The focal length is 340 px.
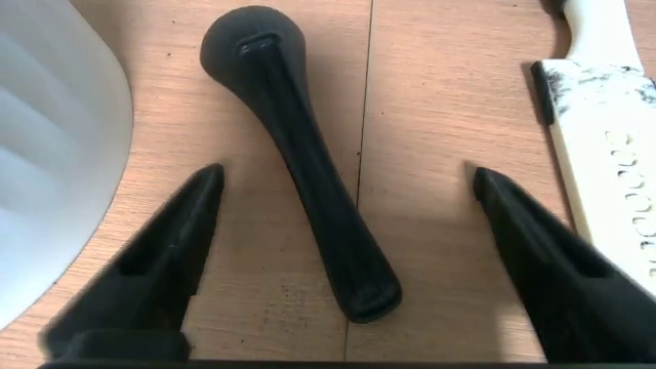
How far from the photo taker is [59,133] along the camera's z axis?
10.9cm

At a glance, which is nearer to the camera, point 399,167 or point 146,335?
point 146,335

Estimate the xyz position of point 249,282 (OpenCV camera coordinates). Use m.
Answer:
(-0.029, 0.038, 0.128)

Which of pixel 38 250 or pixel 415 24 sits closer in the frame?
pixel 38 250

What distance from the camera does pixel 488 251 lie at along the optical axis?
0.129 meters

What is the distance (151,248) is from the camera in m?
0.081

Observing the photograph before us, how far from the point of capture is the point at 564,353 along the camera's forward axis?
0.076 meters

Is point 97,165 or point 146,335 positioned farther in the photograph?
point 97,165

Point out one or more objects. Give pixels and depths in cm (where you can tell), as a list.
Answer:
- knife (615, 133)
- black handle (306, 195): 12.5 cm

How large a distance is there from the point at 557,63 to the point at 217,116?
150 mm

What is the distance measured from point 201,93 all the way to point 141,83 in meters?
0.029

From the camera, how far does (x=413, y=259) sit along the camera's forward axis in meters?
0.130

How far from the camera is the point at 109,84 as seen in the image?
0.136 meters

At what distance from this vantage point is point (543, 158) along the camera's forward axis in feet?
0.458

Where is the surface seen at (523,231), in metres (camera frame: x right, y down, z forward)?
(0.055, 0.013, 0.093)

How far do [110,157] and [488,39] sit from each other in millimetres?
174

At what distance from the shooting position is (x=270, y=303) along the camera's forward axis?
126mm

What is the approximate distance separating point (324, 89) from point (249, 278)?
0.087 meters
